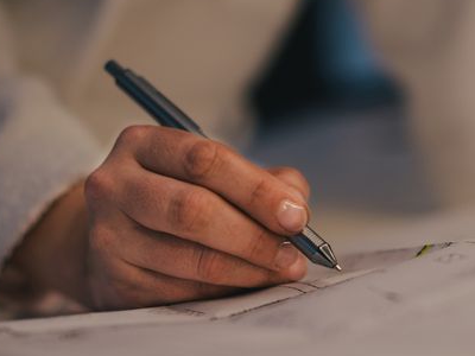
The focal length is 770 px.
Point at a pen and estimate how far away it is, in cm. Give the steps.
Pixel: (187, 124)
Opposite edges: (108, 62), (341, 268)
Apparent size = sqrt((341 - 108)^2 + (268 - 62)^2) = 311 px
Actual size ≈ 12.5 cm
Depth = focal length * actual size / apparent size = 770 * 12.5 / 311 = 30.9 cm
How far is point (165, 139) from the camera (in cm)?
27.1
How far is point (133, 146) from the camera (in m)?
0.278
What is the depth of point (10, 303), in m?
0.338
